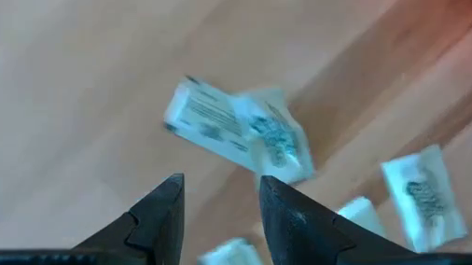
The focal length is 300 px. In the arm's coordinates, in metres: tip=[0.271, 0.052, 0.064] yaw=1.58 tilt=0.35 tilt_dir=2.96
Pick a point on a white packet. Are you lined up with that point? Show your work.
White packet: at (415, 173)
Where the gripper would land: (207, 170)
Gap right in the picture ≈ 0.130 m
Gap up in the picture ≈ -0.002 m
Picture right, in the arm's axes = (cos(yaw), sin(yaw)) = (cos(1.58), sin(1.58)) = (-0.009, 1.000)
Picture up, in the arm's axes = (-sin(yaw), cos(yaw)) = (-1.000, -0.009)
Move = gap right × picture right + gap up × picture up = 0.130 × (-0.009, 1.000) + (-0.002) × (-1.000, -0.009) = (0.001, 0.130) m
Target = tip + move = (0.271, 0.052) + (0.001, 0.130) = (0.272, 0.182) m
Length of the move = √(0.001² + 0.130²) = 0.130 m
Lined up (within 0.02 m)? 0.130 ≥ 0.02, so no
